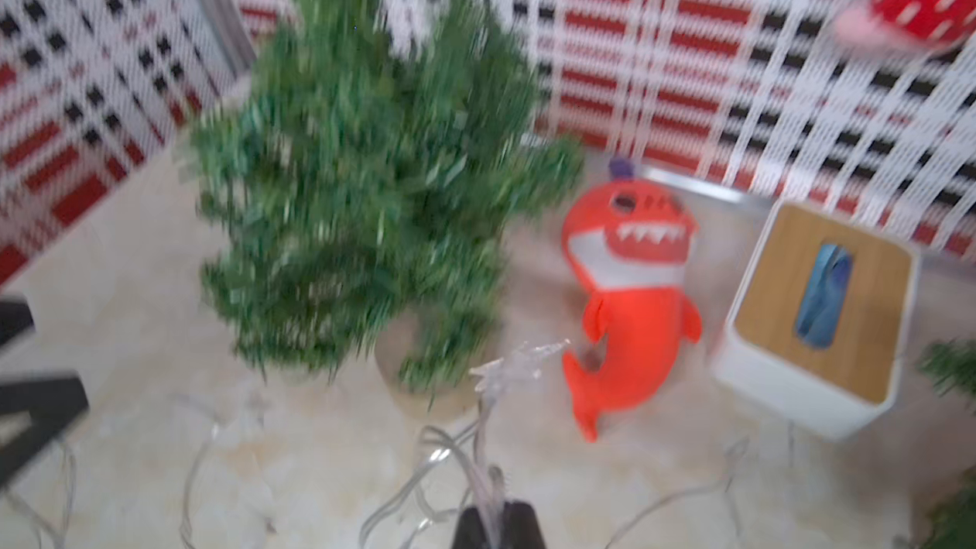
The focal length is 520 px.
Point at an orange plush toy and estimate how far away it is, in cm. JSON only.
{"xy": [628, 229], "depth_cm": 44.7}
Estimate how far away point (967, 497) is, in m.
0.317
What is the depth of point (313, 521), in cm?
40.2
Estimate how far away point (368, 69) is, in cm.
23.0
